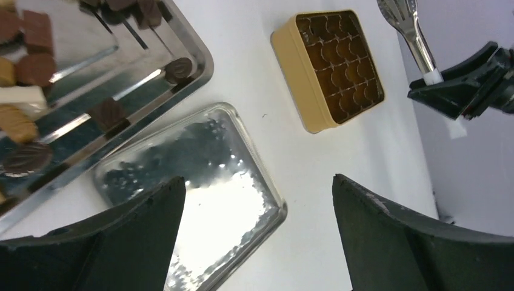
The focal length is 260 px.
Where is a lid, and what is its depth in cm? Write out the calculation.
Pixel: (194, 182)
Edges: (155, 129), (233, 272)
Size in the image = sqrt((233 - 155)^2 + (272 - 129)^2) = 163 px
Real size: about 19.3 cm
Distance from the camera = focal length * real size / size in the image = 260 * 19.3 / 163 = 30.8 cm
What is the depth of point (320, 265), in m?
0.408
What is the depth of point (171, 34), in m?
0.322
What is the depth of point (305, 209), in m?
0.407
